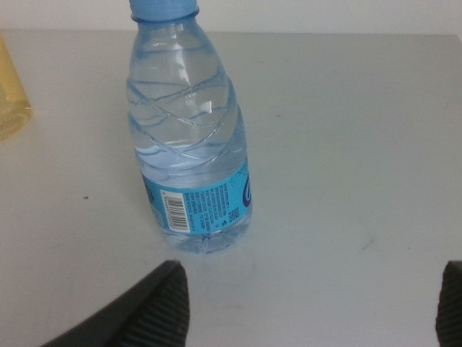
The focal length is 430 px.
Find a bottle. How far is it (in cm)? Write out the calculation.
Position in the image: (184, 115)
Endpoints: (131, 132), (241, 116)
Size in pixels = sqrt((241 - 131)**2 + (132 - 116)**2) = 111 px
Actual size ~ 6.2 cm
Depth = focal length * actual size / size in pixels = 430 * 6.2 / 111 = 24.0 cm
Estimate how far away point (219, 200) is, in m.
0.259
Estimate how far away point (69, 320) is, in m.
0.248
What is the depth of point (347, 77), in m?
0.501
